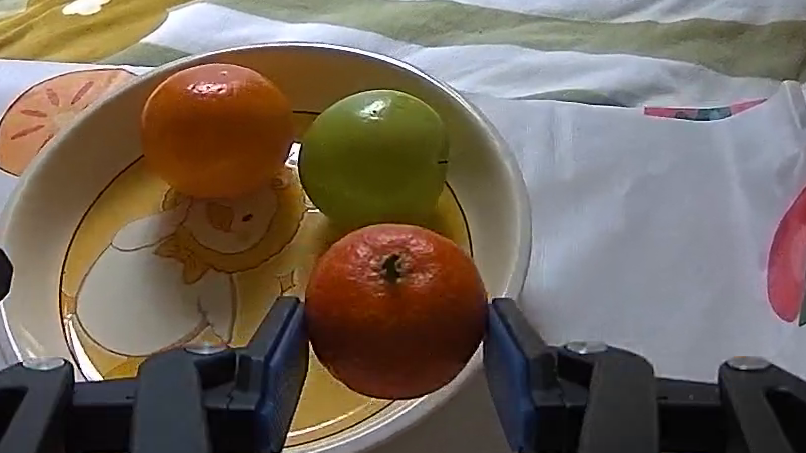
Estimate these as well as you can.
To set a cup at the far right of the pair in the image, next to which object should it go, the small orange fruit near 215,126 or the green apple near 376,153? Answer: The green apple
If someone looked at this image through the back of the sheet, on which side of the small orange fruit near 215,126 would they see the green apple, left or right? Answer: Left
